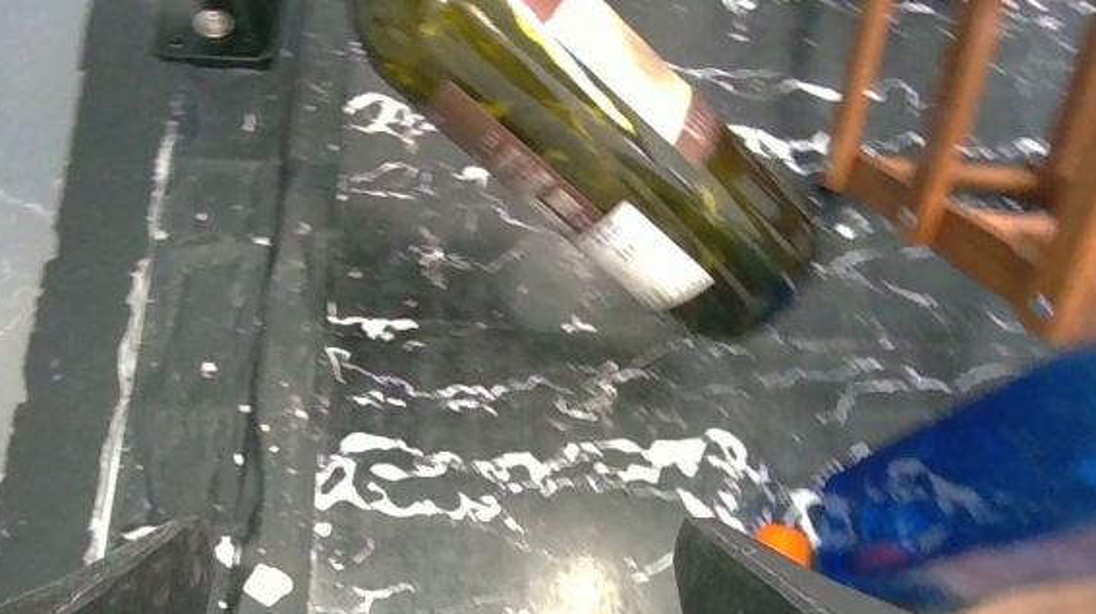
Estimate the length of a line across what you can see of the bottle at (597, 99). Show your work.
Physical span: about 7.1 cm
Endpoints: (514, 193), (647, 44)
Apparent span = sqrt((647 - 514)^2 + (193 - 44)^2) = 200 px
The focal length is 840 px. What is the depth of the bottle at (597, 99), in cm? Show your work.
Depth = focal length * physical span / apparent span = 840 * 7.1 / 200 = 29.8 cm
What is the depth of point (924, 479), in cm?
32.9
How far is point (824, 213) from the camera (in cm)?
47.2
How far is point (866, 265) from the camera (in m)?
0.46
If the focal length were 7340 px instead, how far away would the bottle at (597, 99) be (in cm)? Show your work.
Depth = focal length * physical span / apparent span = 7340 * 7.1 / 200 = 260.6 cm
